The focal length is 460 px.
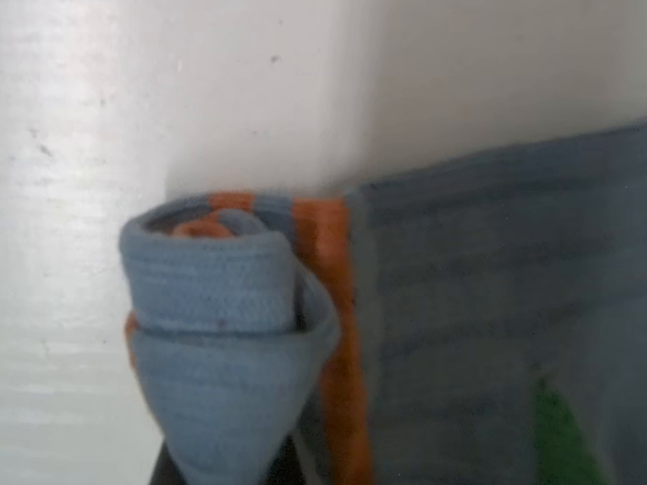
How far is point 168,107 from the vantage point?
87 millimetres

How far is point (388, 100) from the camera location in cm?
9.5

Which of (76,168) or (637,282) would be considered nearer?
(76,168)

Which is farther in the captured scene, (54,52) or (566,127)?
(566,127)

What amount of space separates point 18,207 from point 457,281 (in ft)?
0.309

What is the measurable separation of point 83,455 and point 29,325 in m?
0.035

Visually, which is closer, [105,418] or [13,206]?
[13,206]

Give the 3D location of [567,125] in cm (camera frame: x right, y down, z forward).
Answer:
(4.7, -2.3, 10.4)

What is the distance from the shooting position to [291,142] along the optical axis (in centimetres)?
9.4

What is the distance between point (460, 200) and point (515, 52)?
0.029 metres

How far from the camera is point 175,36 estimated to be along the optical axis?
0.082 metres

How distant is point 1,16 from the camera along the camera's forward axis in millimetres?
74

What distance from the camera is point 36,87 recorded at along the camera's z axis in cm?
8.0

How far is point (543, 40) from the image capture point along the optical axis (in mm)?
97

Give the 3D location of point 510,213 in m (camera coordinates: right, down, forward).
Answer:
(0.037, -0.007, 0.107)

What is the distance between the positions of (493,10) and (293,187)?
0.049m

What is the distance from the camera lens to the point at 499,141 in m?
0.103

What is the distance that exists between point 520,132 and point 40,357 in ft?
0.373

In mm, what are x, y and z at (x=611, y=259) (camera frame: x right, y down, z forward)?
(58, 2, 114)

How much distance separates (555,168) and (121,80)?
89 mm

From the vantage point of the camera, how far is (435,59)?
0.094 metres
